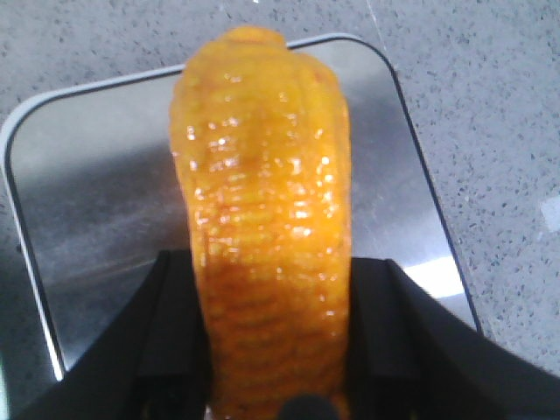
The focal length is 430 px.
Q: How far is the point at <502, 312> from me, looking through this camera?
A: about 19.5 centimetres
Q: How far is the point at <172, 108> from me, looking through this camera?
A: about 9.2 centimetres
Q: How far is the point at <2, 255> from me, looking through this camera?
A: about 15.7 centimetres
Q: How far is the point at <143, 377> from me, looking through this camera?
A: about 7.5 centimetres
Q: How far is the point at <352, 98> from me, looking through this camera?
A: about 16.0 centimetres
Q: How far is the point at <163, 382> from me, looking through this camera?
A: about 7.6 centimetres
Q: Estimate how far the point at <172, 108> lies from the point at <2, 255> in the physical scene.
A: about 10.9 centimetres
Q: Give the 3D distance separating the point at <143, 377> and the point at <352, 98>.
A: about 11.9 centimetres
